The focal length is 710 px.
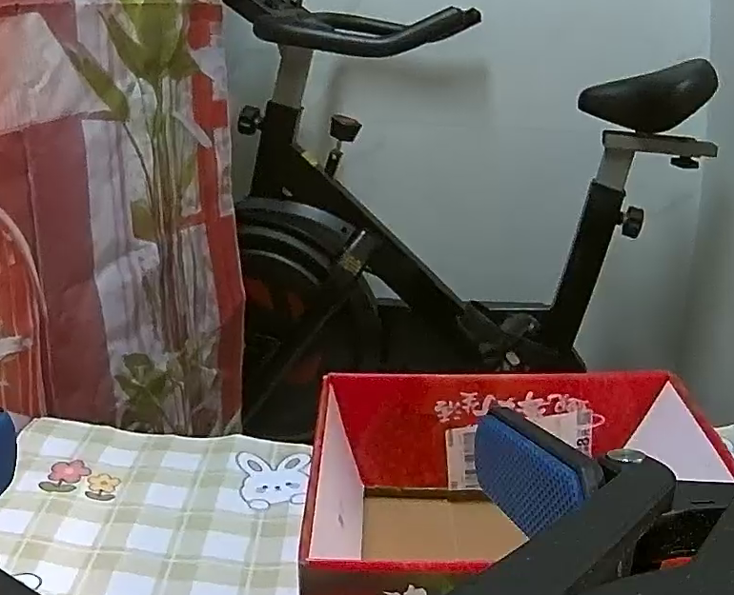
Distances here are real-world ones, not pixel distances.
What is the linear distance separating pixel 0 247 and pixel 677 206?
1290 millimetres

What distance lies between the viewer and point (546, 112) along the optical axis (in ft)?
4.598

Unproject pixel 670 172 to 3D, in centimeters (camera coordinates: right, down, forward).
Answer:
(64.5, -24.6, 138.7)

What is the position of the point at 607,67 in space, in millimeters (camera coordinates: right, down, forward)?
(503, -452, 1343)

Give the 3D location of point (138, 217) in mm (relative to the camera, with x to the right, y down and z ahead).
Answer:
(-301, -105, 908)

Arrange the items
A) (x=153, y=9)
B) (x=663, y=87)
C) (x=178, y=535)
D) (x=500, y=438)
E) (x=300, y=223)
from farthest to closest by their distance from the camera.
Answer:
(x=300, y=223), (x=663, y=87), (x=153, y=9), (x=178, y=535), (x=500, y=438)

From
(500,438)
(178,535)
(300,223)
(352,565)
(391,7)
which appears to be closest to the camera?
(500,438)

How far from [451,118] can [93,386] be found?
924mm

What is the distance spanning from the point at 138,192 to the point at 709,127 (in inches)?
43.83

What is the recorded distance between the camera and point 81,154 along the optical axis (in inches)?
30.06

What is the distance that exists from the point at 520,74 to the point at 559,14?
0.490 ft

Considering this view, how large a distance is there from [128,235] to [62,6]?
0.319 meters

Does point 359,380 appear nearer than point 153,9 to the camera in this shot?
Yes

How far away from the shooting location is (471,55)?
1.391m

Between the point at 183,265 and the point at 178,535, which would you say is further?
the point at 183,265

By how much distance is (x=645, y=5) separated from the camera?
1.277 metres

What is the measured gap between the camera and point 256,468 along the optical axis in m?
0.675

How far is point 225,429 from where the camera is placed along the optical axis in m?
1.228

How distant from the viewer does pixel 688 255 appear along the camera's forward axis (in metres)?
1.438

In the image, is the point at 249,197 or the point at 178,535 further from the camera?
the point at 249,197

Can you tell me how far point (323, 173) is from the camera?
1.249 metres

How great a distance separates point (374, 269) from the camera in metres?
1.303

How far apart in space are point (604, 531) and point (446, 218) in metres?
1.449
